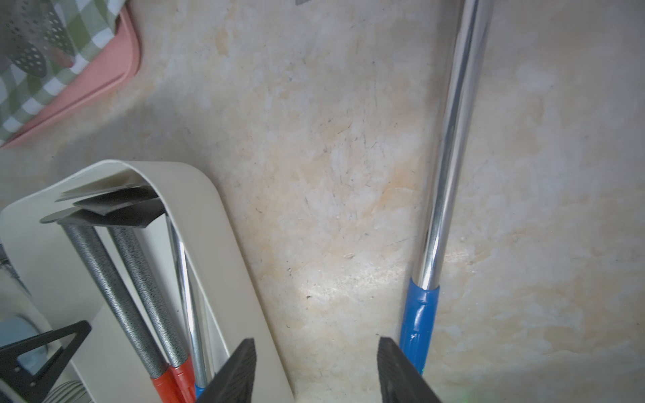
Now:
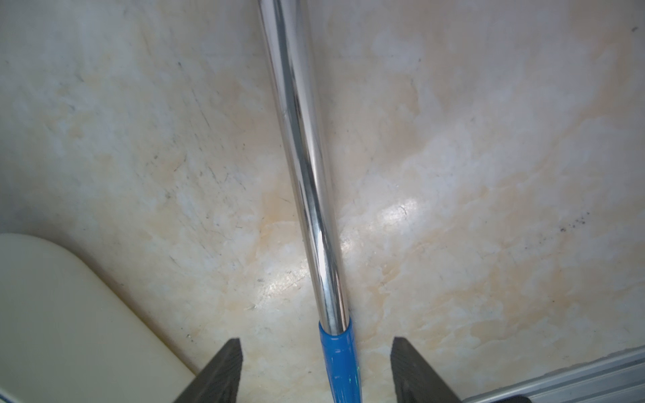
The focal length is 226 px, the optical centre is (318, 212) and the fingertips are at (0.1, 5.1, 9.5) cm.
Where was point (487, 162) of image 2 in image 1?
[592, 174]
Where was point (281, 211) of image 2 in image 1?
[406, 180]
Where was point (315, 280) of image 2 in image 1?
[423, 237]
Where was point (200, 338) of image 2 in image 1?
[298, 274]
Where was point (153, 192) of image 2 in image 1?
[316, 146]
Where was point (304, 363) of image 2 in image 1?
[375, 324]
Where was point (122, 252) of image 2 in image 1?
[272, 186]
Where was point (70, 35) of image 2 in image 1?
[311, 35]
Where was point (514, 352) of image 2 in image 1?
[586, 371]
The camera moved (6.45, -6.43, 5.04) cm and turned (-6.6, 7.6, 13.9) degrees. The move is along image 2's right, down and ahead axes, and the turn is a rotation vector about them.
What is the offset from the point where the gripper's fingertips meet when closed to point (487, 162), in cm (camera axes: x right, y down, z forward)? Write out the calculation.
In image 1: (592, 174)
Lens distortion: small
Corrected for the turn = (592, 174) rotated by (6.6, -7.6, -13.9) degrees = (519, 98)
Parallax in y = 98 - 162 = -64 px
Pixels from centre = 98 - 212 = -114 px
Depth = (focal length * move down - pixels from centre * move ahead) / parallax = (226 * (-6.43) - (-114) * 5.04) / (-64) = (-1453.18 - (-574.56)) / (-64) = -878.62 / (-64) = 13.7 cm
Right of the camera ≈ 10.2 cm
Down from the camera ≈ -2.8 cm
Offset = (right, down, depth) - fingertips = (10.2, -2.8, 13.7) - (0.1, 5.1, 9.5) = (10.1, -7.9, 4.2) cm
Between the fingers? no
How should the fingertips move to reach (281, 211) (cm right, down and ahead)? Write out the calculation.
In image 1: (406, 180)
Lens distortion: small
Corrected for the turn = (406, 180) rotated by (6.6, -7.6, -13.9) degrees = (362, 138)
Parallax in x = 362 - 281 = 81 px
Pixels from centre = 362 - 318 = 44 px
Depth = (focal length * move right - pixels from centre * move ahead) / parallax = (226 * 6.45 - 44 * 5.04) / 81 = (1457.7 - 221.76) / 81 = 1235.94 / 81 = 15.3 cm
Right of the camera = (x - centre x) * depth / focal length = (281 - 318) * 15.3 / 226 = -2.5 cm
Down from the camera = (y - centre y) * depth / focal length = (211 - 212) * 15.3 / 226 = -0.1 cm
Offset = (right, down, depth) - fingertips = (-2.5, -0.1, 15.3) - (0.1, 5.1, 9.5) = (-2.6, -5.2, 5.8) cm
Between the fingers? no
